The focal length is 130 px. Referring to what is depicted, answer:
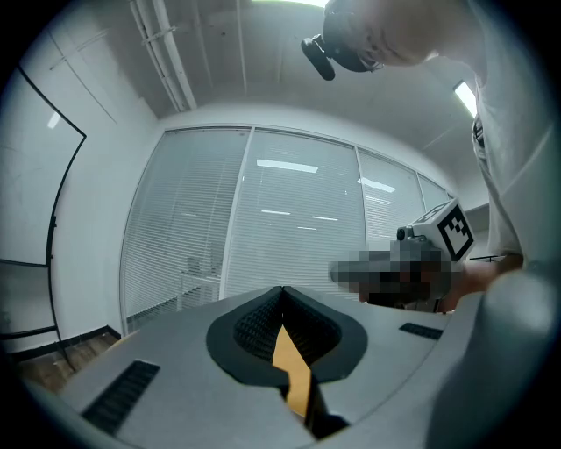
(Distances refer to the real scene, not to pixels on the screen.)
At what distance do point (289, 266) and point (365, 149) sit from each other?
1807 mm

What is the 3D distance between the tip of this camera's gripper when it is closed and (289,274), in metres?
0.926

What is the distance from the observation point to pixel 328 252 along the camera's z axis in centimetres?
108.3

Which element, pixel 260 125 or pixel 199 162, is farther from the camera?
pixel 260 125

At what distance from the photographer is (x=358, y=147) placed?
4.960 feet

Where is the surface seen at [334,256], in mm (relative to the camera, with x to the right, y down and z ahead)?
(453, 288, 1079)

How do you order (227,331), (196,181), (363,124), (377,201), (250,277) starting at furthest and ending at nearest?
(363,124)
(377,201)
(196,181)
(250,277)
(227,331)

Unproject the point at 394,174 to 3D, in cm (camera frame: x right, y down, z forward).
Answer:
(165.5, -72.8, 154.2)

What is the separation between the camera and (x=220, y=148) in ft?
4.155

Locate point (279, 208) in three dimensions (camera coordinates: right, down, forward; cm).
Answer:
(-2.4, -13.0, 113.4)

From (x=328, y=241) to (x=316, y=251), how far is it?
5.62 inches

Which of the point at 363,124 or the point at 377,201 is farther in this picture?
the point at 363,124

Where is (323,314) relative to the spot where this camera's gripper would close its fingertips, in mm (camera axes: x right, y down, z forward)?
(15, -2, -46)

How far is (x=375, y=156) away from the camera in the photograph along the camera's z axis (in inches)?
61.60

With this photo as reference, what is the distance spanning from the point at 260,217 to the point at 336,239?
2.274 feet

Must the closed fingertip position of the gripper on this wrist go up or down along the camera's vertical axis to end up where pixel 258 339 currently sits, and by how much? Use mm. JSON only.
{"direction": "down", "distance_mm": 23}

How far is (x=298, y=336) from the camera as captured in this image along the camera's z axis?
0.262 ft

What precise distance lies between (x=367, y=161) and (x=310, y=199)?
1.125 meters

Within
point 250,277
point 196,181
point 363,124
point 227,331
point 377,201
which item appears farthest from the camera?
point 363,124

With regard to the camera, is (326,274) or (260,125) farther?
(260,125)

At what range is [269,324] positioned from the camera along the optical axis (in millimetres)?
82

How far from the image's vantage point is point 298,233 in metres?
1.091

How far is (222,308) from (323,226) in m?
1.153

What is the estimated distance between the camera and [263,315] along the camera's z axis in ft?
0.255

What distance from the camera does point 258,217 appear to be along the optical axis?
107.7cm

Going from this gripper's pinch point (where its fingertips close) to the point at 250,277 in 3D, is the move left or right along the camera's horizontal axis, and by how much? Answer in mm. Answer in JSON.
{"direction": "left", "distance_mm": 240}

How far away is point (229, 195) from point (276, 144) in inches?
31.84
